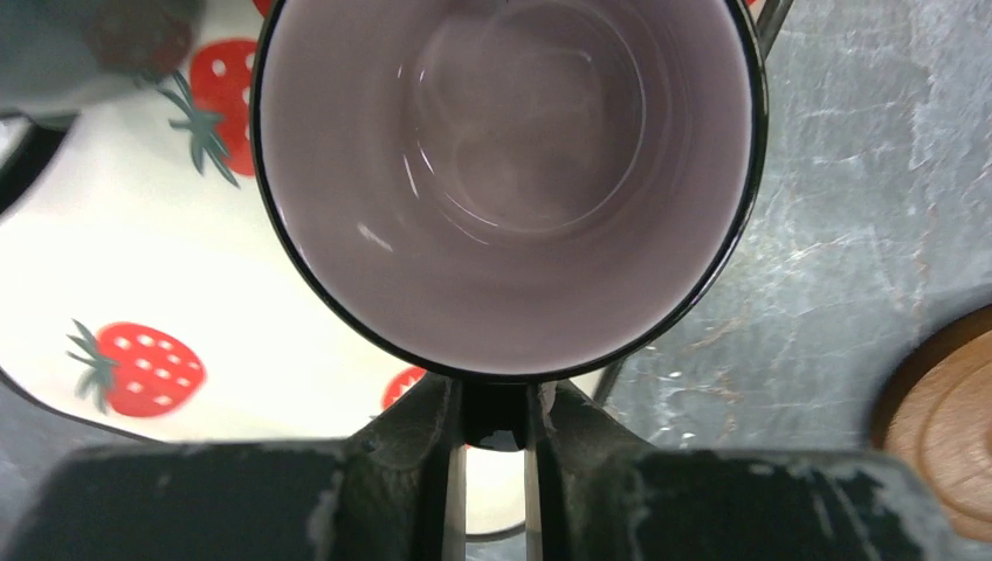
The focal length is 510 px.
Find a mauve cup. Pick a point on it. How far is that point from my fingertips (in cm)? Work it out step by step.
Where the fingertips would meet: pixel (497, 345), depth ≈ 14.9 cm
Mauve cup: pixel (511, 143), depth ≈ 14.6 cm
Forward = object depth - fingertip depth = 14.6 - 14.9 = -0.3 cm
Right of the fingertips ≈ 0.4 cm
Down from the fingertips ≈ -5.9 cm
Straight-line distance = √(forward² + right² + down²) = √((-0.3)² + 0.4² + (-5.9)²) = 5.9 cm
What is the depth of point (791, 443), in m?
0.208
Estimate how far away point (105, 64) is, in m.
0.139
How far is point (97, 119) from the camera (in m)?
0.184
